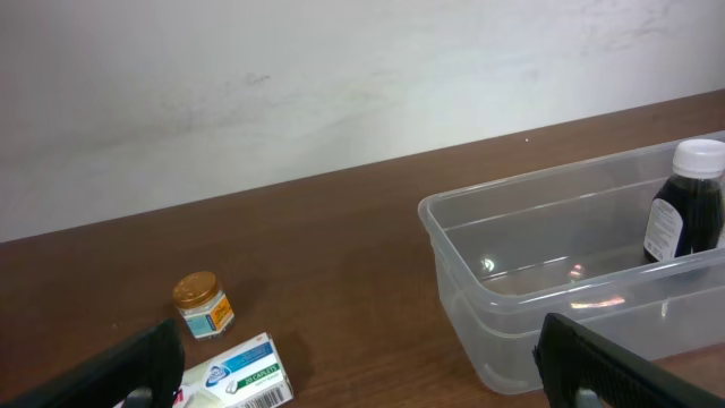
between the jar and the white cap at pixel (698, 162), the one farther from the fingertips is the white cap.
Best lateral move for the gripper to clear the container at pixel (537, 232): left.
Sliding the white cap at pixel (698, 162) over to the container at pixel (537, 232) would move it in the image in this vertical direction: down.
